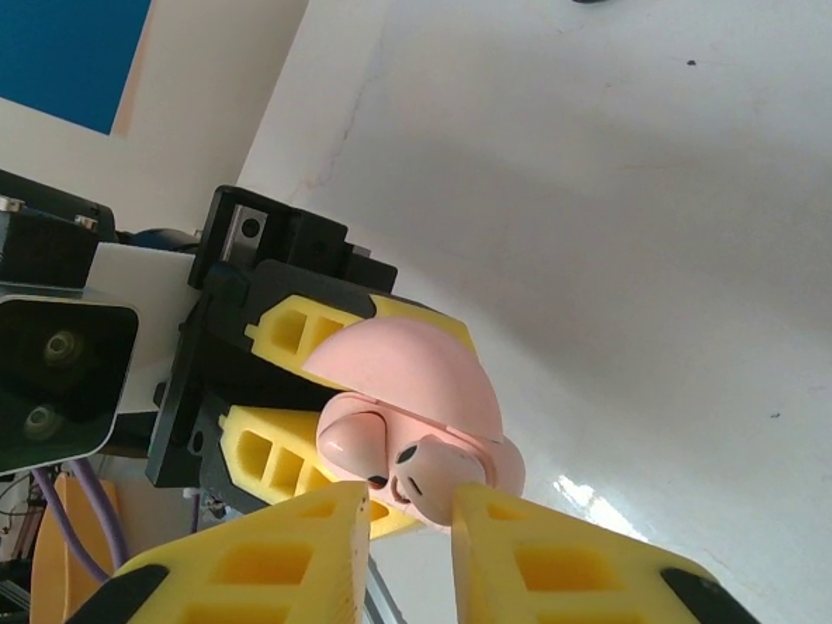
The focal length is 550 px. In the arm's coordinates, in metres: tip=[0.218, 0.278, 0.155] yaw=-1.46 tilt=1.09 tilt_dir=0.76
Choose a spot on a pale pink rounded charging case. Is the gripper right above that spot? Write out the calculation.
Pale pink rounded charging case: at (420, 394)
Where the gripper would land: (737, 501)
Offset right in the picture ≈ -0.011 m
Offset up in the picture ≈ 0.022 m
Picture right, in the arm's axes = (cos(yaw), sin(yaw)) = (cos(-1.46), sin(-1.46)) = (0.111, -0.994)
Picture up, in the arm's axes = (-sin(yaw), cos(yaw)) = (0.994, 0.111)
Move = offset right · picture right + offset up · picture up = -0.011 · (0.111, -0.994) + 0.022 · (0.994, 0.111) = (0.021, 0.013) m
New position = tip + move = (0.218, 0.278) + (0.021, 0.013) = (0.239, 0.291) m
Length of the move = √(0.021² + 0.013²) = 0.025 m
Lined up (within 0.02 m)? 0.025 ≥ 0.02, so no
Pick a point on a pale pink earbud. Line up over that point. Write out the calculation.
Pale pink earbud: at (432, 467)
Where the gripper would land: (737, 501)
Offset right in the picture ≈ -0.006 m
Offset up in the picture ≈ 0.007 m
Picture right, in the arm's axes = (cos(yaw), sin(yaw)) = (cos(-1.46), sin(-1.46)) = (0.111, -0.994)
Picture up, in the arm's axes = (-sin(yaw), cos(yaw)) = (0.994, 0.111)
Move = offset right · picture right + offset up · picture up = -0.006 · (0.111, -0.994) + 0.007 · (0.994, 0.111) = (0.006, 0.007) m
New position = tip + move = (0.218, 0.278) + (0.006, 0.007) = (0.224, 0.285) m
Length of the move = √(0.006² + 0.007²) = 0.009 m
Lined up to begin with (within 0.02 m)? 0.009 < 0.02, so yes
